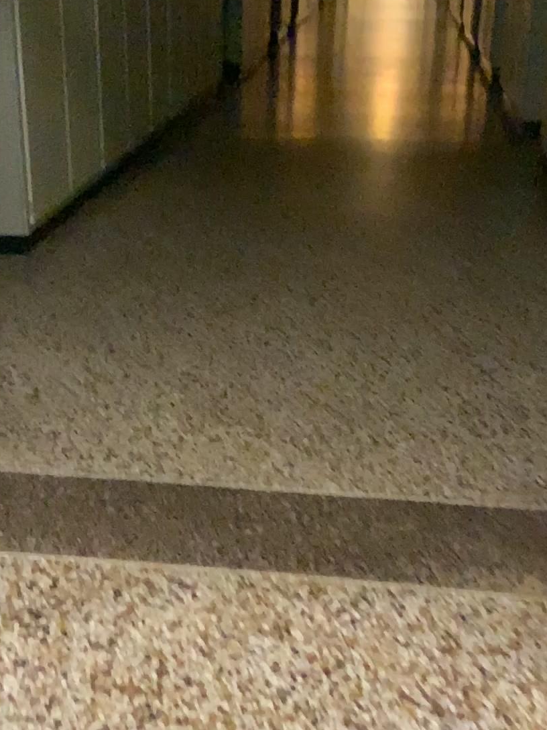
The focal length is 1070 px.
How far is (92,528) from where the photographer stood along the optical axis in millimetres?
2691

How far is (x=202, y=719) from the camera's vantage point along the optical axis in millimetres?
2062

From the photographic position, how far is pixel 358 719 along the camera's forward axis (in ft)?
6.79

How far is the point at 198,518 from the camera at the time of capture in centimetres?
275

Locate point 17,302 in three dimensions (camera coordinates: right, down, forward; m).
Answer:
(-1.04, -0.26, 4.32)

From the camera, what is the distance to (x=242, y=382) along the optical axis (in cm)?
357

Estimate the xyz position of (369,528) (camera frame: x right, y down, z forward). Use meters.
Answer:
(0.24, 0.42, 2.72)

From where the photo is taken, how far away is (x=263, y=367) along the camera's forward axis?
370cm

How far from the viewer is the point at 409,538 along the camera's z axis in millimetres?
2686

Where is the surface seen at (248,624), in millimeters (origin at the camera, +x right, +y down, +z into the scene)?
(-55, 568, 2344)

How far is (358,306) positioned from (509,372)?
2.66 feet

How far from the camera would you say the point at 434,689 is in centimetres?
215

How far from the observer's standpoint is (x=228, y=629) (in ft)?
7.63
